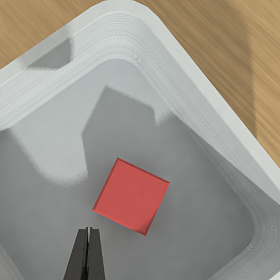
Check the photo: how much farther is the surface at (66, 5) than the cube at (130, 196) in meters? Format: JSON

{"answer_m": 0.742}

Check the photo: how much farther is the bin at (64, 143) than the surface at (241, 132) in meters? Format: JSON

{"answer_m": 0.062}

Check the photo: how much farther is the surface at (48, 95) than the surface at (6, 73) in meters? Format: JSON

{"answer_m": 0.061}

Check the photo: how much farther is the surface at (19, 42) than the surface at (133, 190) in meters? Format: JSON

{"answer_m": 0.720}

Could you tell me how far apart the cube at (130, 196) and the bin at (64, 143) really are in meters? Format: JSON

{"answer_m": 0.061}

How long would a straight line from the surface at (66, 5) to the surface at (6, 73) be in meters? Format: JSON

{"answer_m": 0.824}

Estimate how far from the lens the surface at (148, 268) is. Report lengths in meters. Format: JSON

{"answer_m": 0.267}

